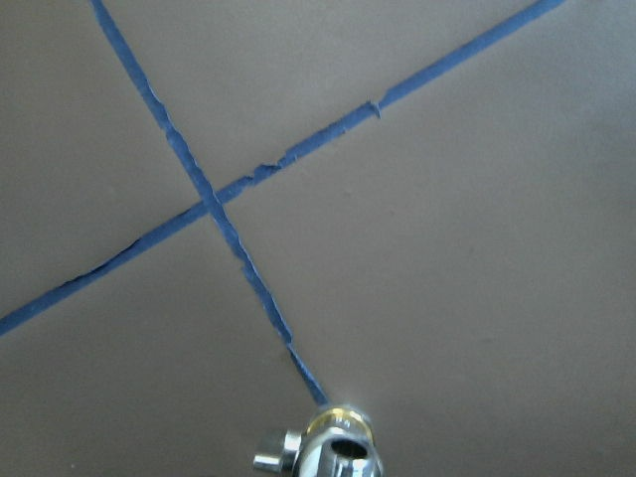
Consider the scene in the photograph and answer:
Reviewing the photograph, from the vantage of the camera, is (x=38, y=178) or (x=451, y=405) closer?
(x=451, y=405)

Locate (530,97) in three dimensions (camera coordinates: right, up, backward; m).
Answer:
(0.142, 0.094, -0.309)

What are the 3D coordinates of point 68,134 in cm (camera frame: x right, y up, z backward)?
(-17.4, 7.1, -31.8)

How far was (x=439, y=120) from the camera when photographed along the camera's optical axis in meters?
0.309

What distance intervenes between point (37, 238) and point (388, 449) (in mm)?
267

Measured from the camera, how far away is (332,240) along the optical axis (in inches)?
11.85

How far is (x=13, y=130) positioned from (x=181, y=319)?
18.0cm

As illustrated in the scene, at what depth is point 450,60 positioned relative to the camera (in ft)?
1.032

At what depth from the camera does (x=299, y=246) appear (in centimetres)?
30.1

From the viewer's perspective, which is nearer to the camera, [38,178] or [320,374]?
[320,374]

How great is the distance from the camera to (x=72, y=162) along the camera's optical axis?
0.315 m

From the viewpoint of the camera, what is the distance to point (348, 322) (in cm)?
29.4

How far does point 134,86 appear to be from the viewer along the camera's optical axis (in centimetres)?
32.0

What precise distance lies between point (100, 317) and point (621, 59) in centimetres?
38.9

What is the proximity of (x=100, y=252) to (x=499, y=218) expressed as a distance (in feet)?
0.865

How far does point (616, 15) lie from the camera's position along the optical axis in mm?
315
